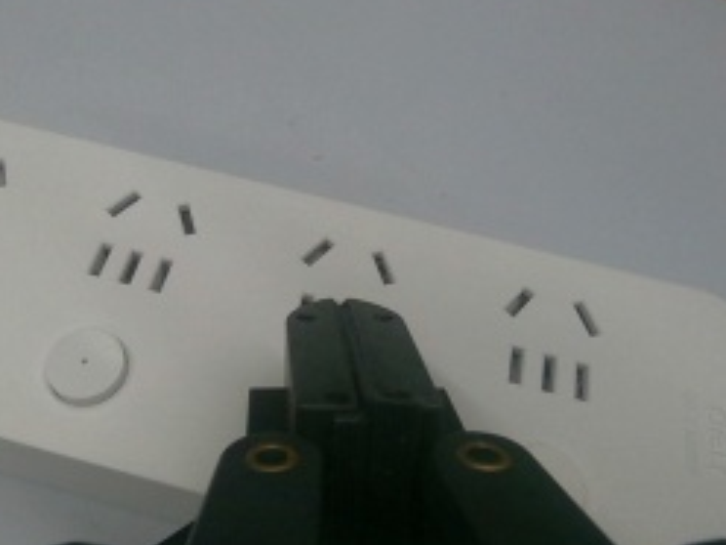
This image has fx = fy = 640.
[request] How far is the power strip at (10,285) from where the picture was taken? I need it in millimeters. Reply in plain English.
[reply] From where the picture was taken, the power strip at (10,285) is about 122 millimeters away.
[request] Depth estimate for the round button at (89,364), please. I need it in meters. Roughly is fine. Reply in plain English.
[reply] The round button at (89,364) appears at a camera distance of 0.11 meters.
